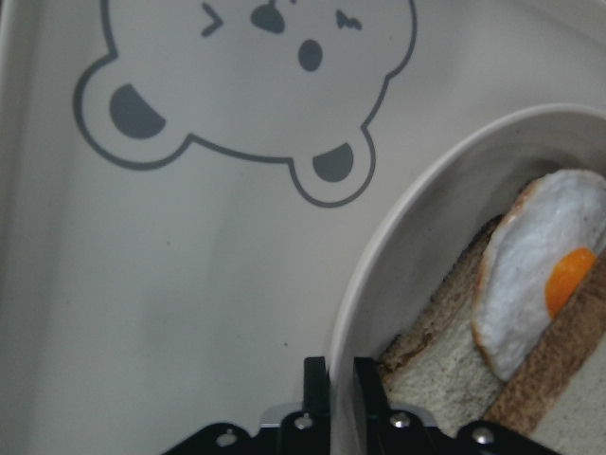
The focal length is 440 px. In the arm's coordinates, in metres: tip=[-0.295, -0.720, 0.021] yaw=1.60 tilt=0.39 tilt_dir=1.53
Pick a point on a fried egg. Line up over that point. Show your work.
Fried egg: at (545, 244)
Going straight down, the gripper lands at: (339, 386)
Offset right in the picture: about 0.071 m
Offset up in the picture: about 0.050 m
Picture right, in the arm's axes = (cos(yaw), sin(yaw)) = (cos(1.60), sin(1.60)) = (-0.029, 1.000)
Picture up, in the arm's axes = (-sin(yaw), cos(yaw)) = (-1.000, -0.029)
Move = offset right * picture right + offset up * picture up = 0.071 * (-0.029, 1.000) + 0.050 * (-1.000, -0.029) = (-0.052, 0.070) m
New position = tip + move = (-0.295, -0.720) + (-0.052, 0.070) = (-0.347, -0.650) m
Length of the move = sqrt((-0.052)^2 + 0.070^2) = 0.087 m
Lined up before the move (within 0.02 m)? 0.087 >= 0.02, so no
